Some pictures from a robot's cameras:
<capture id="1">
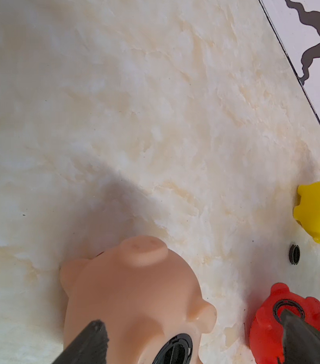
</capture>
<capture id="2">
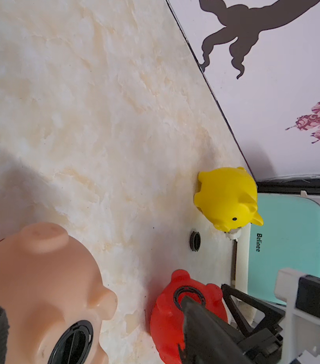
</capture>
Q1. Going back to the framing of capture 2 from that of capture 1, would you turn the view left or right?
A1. right

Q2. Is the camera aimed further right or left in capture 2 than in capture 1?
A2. right

